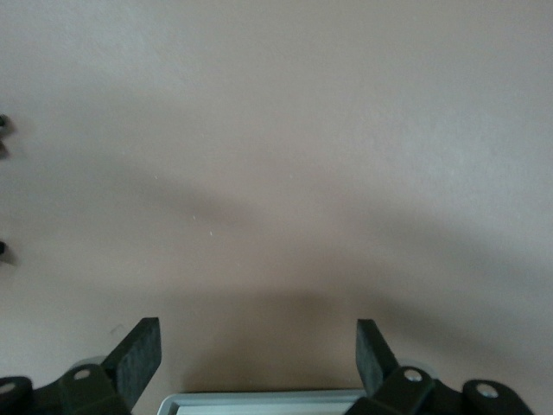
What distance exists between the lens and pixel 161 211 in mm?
371

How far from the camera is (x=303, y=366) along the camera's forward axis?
41.7cm

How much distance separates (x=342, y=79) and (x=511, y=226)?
0.247m

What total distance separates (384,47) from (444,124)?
0.325 feet

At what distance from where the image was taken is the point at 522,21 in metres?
0.319

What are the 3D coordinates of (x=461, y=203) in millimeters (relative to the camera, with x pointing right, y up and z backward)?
(199, 8, -363)

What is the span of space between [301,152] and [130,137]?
182 millimetres

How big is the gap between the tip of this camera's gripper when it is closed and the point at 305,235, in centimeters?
21.7

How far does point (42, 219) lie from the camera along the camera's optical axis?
1.233 ft

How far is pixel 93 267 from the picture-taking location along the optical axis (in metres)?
0.389

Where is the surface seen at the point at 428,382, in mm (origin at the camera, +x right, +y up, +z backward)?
(46, -52, -102)

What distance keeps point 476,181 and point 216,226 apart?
287 millimetres

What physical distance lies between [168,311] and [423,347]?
314 millimetres

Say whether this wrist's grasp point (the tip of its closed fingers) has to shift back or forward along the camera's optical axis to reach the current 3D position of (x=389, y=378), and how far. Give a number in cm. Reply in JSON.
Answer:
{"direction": "back", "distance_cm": 5.7}

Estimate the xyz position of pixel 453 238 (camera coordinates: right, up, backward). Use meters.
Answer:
(0.195, -0.030, -0.373)

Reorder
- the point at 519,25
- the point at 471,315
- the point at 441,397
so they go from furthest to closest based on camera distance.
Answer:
1. the point at 471,315
2. the point at 519,25
3. the point at 441,397

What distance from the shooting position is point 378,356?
0.119m

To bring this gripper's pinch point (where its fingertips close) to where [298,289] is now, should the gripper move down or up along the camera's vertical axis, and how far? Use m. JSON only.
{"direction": "down", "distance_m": 0.029}

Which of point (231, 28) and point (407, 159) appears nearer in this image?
point (231, 28)

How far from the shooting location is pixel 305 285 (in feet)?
1.279

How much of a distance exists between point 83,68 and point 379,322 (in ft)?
1.405

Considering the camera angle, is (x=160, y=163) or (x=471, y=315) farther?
(x=471, y=315)

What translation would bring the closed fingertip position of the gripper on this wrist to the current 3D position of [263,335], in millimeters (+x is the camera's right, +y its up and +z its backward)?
(-8, -88, -242)

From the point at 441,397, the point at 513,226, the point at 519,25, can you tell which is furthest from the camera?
the point at 513,226

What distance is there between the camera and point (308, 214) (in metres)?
0.369

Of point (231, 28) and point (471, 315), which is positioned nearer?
point (231, 28)

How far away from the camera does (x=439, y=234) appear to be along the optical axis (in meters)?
0.372
